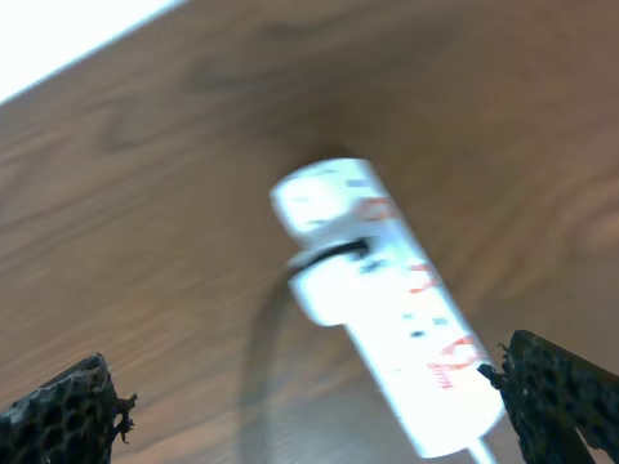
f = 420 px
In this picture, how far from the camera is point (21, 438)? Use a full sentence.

Point (21, 438) is at a depth of 65 millimeters.

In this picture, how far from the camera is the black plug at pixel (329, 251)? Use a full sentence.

The black plug at pixel (329, 251) is at a depth of 268 millimeters.

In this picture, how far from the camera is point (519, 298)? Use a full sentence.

Point (519, 298) is at a depth of 295 millimeters.

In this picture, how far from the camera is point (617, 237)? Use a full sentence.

Point (617, 237) is at a depth of 296 millimeters.

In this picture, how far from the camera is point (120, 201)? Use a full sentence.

Point (120, 201) is at a depth of 344 millimeters.

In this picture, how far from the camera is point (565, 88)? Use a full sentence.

Point (565, 88) is at a depth of 319 millimeters.

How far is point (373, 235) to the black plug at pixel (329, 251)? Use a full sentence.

Taking depth into account, point (373, 235) and the black plug at pixel (329, 251) are 35 millimeters apart.

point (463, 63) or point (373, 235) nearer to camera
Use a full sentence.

Between point (463, 63) and point (373, 235), the one that comes first in depth is point (373, 235).

